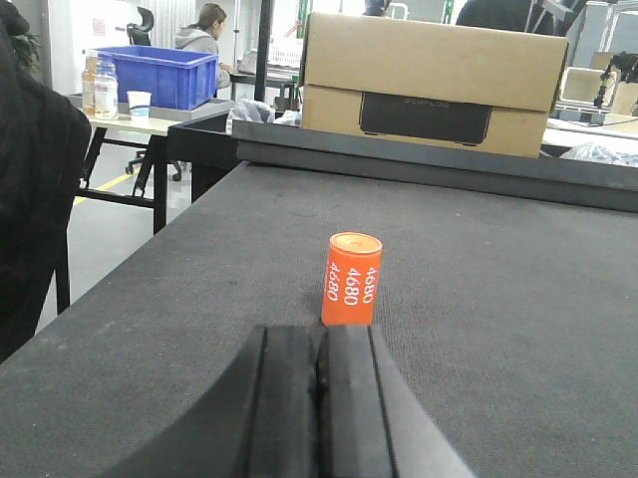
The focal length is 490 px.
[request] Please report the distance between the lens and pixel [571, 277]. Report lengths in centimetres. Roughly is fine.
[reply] Around 60 centimetres.
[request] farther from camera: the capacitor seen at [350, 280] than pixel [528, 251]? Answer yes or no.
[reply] No.
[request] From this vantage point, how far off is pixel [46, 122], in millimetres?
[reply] Around 731 millimetres.
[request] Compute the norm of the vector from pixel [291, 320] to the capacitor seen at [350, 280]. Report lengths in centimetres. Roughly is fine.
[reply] Around 7 centimetres.
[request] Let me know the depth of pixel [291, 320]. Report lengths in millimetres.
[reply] Around 443 millimetres.
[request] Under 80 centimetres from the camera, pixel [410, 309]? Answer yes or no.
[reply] Yes.
